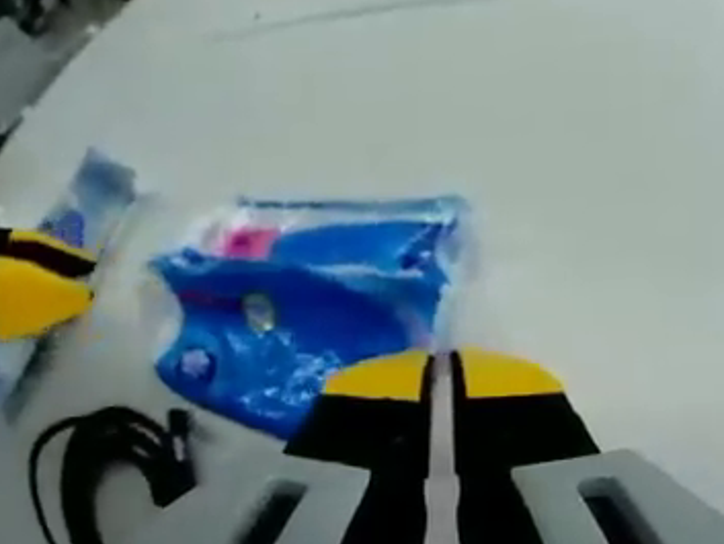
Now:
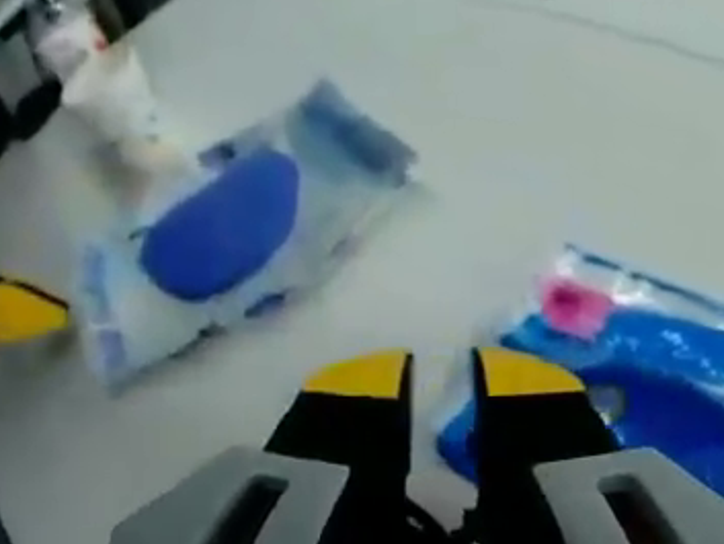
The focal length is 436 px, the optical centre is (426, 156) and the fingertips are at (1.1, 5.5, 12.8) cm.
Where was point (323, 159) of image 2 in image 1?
[94, 204]
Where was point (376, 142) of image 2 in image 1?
[113, 176]
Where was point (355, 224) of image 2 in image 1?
[109, 241]
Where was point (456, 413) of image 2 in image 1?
[167, 348]
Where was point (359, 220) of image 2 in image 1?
[112, 237]
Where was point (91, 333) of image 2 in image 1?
out of view
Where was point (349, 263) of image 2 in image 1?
[109, 272]
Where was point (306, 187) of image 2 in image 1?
[88, 229]
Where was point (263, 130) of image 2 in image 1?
[63, 199]
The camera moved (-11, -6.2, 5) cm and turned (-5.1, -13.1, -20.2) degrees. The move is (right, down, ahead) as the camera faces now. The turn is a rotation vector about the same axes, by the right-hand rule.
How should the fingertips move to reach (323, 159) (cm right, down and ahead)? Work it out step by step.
Match in image 1: (94, 204)
Lens distortion: too large to triangulate
Depth by eye ≈ 23.1 cm
Right of the camera ≈ -5.6 cm
Down from the camera ≈ 0.1 cm
Offset = (right, down, depth) - fingertips = (-5.6, 0.1, 23.1) - (1.1, 5.5, 12.8) = (-6.7, -5.4, 10.3) cm
If I closed now, would that point be between the fingertips? no
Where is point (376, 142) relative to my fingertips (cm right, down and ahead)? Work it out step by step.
Match in image 1: (113, 176)
Lens distortion: too large to triangulate
Depth by eye ≈ 21.6 cm
Right of the camera = (x - centre x) · depth / focal length = (376 - 426) · 21.6 / 436 = -2.5 cm
Down from the camera = (y - centre y) · depth / focal length = (142 - 156) · 21.6 / 436 = -0.7 cm
Offset = (right, down, depth) - fingertips = (-2.5, -0.7, 21.6) - (1.1, 5.5, 12.8) = (-3.6, -6.2, 8.8) cm
If I closed now, would that point be between the fingertips? no
